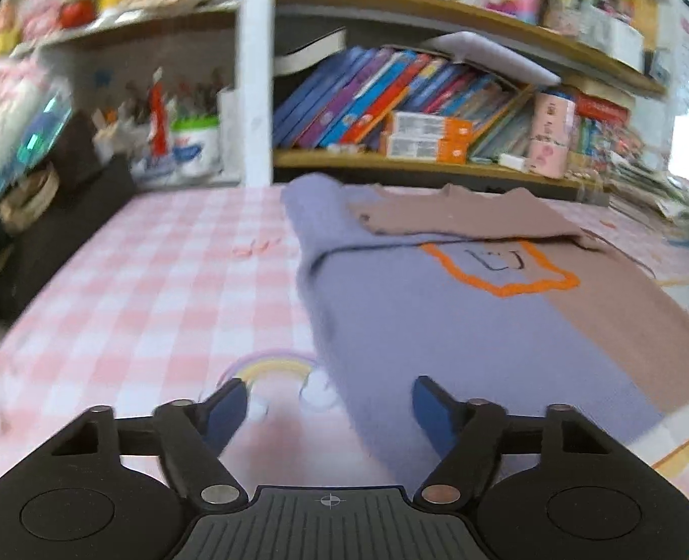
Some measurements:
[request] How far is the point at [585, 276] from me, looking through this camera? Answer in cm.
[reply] approx. 33.6 cm
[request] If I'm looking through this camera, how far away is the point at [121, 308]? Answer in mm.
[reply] approx. 254 mm
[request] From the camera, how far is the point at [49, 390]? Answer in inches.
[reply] approx. 6.7 in
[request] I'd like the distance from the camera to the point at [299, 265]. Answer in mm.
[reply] approx. 329 mm
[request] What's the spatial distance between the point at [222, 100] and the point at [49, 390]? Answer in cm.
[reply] approx. 52.0 cm
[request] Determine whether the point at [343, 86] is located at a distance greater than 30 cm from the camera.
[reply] yes
